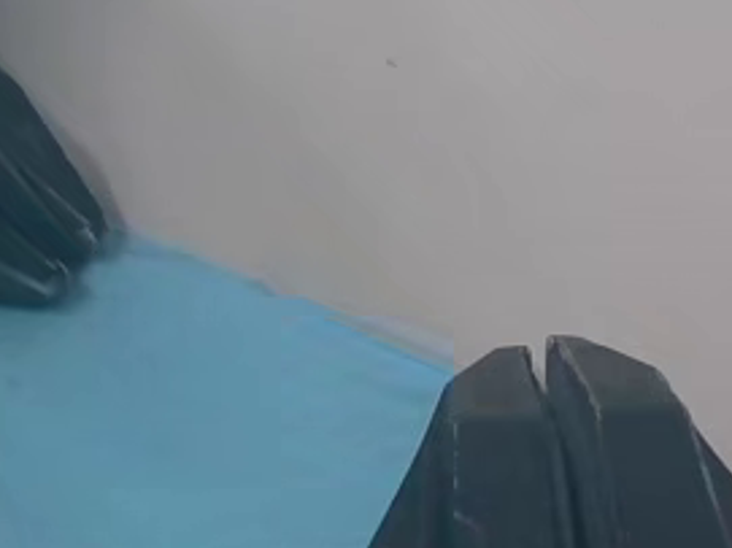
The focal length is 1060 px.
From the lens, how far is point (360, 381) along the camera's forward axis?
10.9 cm

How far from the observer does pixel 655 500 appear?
0.066m

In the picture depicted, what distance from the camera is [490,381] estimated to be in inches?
3.28

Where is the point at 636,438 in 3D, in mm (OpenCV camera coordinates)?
(18, 11, 71)

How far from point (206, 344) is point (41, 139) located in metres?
0.027

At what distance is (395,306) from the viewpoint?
11.3 cm

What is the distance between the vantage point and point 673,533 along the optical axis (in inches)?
2.54

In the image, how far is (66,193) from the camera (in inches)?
4.48

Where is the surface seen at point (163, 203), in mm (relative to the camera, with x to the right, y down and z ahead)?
(-23, -8, 125)

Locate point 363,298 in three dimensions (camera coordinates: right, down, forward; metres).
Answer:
(0.000, 0.003, 0.115)

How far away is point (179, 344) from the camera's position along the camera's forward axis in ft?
0.377

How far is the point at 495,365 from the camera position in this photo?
0.088 metres

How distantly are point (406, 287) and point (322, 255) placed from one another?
1.1cm

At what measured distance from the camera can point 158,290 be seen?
11.9cm
